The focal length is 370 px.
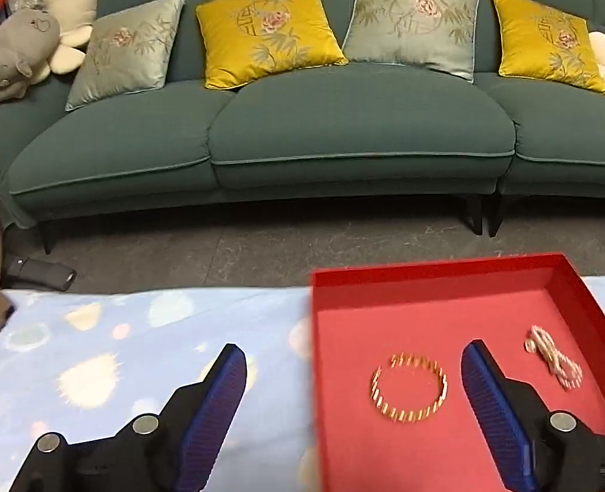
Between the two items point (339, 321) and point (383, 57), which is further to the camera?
point (383, 57)

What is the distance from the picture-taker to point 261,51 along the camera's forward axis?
37.78 inches

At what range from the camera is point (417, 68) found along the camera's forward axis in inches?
38.43

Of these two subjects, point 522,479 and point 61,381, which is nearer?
point 522,479

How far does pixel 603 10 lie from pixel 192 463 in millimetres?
1870

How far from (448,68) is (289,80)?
48.1 centimetres

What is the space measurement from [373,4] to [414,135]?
1.890ft

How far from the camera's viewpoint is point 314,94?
0.83 m

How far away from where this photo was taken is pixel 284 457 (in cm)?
22.4

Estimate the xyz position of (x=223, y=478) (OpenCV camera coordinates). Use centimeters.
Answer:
(-6.0, 15.8, 21.4)

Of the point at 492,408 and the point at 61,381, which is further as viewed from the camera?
the point at 61,381

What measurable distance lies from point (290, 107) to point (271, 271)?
41.0 centimetres

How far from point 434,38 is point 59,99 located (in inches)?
49.93

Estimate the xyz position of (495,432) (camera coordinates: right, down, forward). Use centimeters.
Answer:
(4.9, 4.9, 7.8)

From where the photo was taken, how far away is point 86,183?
2.683 feet

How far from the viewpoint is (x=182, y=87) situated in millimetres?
995

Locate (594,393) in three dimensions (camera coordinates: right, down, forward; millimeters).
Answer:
(237, 123, 215)

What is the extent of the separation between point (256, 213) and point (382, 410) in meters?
0.94

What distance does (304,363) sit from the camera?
0.28m

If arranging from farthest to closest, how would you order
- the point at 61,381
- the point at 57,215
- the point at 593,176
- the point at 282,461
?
the point at 57,215
the point at 593,176
the point at 61,381
the point at 282,461

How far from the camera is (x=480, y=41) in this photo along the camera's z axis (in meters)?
0.99

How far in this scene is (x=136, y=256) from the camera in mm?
1041

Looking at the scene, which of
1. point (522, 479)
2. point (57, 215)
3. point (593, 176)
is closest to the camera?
point (522, 479)
